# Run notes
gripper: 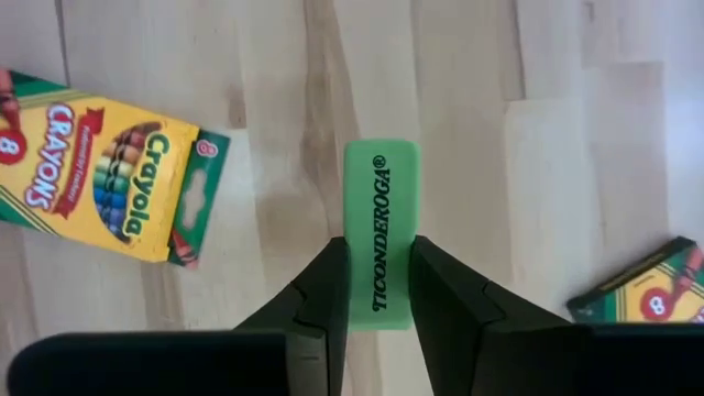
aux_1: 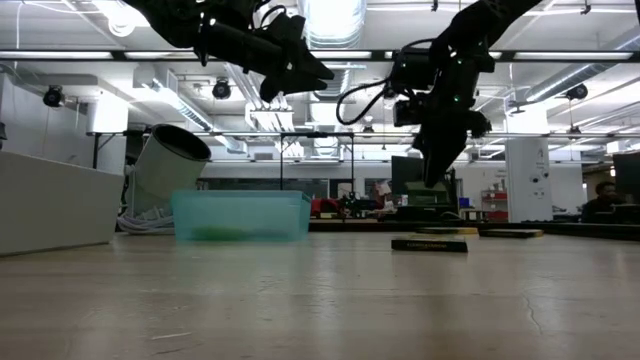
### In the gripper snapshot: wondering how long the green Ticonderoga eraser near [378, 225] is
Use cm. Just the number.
5.4

